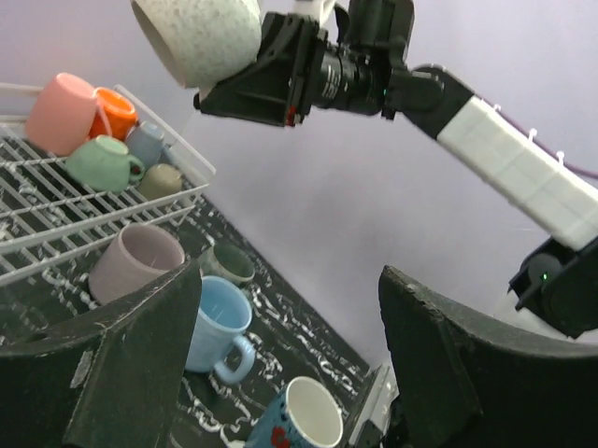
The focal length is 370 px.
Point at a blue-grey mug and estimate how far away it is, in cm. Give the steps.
Location: (225, 313)
Edge pixels: (217, 375), (235, 285)
Span in the image = sqrt((235 - 217)**2 + (375 - 285)**2) = 92 px
Physical span ~ 12.0 cm
Distance from the camera = focal length * physical span / span in the image = 370 * 12.0 / 92 = 48.3 cm
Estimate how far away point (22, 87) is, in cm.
55.0
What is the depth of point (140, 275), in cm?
44.4
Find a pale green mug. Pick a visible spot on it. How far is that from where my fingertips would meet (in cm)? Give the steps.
Where the fingertips would meet: at (287, 273), depth ~ 14.9 cm
Pale green mug: at (103, 165), depth ~ 55.1 cm
Forward = object depth - fingertip depth = 55.1 - 14.9 = 40.2 cm
Right of the fingertips ~ -28.5 cm
Down from the fingertips ~ -11.1 cm
Total distance = sqrt(forward**2 + right**2 + down**2) = sqrt(40.2**2 + (-28.5)**2 + (-11.1)**2) = 50.5 cm
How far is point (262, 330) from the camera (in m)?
0.63
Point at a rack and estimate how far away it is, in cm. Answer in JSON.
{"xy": [54, 219], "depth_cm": 52.0}
